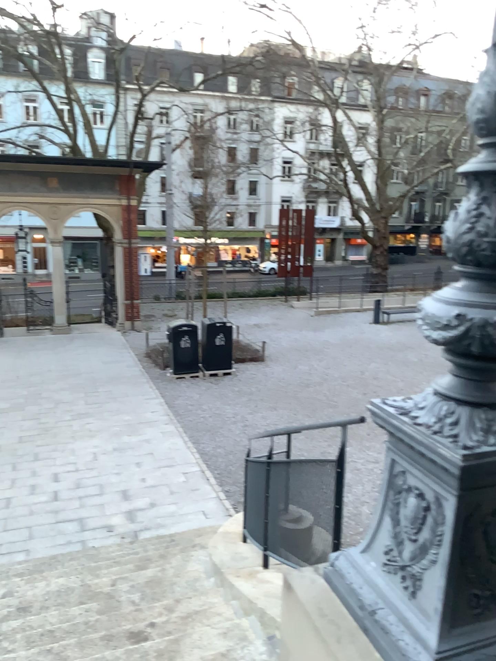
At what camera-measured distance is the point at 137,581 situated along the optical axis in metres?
4.06

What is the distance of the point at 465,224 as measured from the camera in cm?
159

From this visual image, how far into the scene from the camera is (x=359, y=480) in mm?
3434

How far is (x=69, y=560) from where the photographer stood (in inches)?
195

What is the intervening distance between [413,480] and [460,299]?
609mm

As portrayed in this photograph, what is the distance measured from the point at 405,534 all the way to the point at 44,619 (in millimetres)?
2589

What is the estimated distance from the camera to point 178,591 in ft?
12.0

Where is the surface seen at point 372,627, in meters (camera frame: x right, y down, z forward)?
(0.41, 1.01, 1.81)

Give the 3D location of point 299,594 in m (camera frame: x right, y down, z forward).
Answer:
(0.20, 1.03, 2.08)

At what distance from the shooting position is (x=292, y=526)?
319 cm

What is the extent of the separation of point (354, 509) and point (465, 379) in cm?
146

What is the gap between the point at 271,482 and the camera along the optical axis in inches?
142

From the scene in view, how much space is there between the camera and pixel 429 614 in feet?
5.38

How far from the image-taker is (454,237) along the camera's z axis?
5.22ft

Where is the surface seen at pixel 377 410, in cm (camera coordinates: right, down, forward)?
(45, 30, 190)
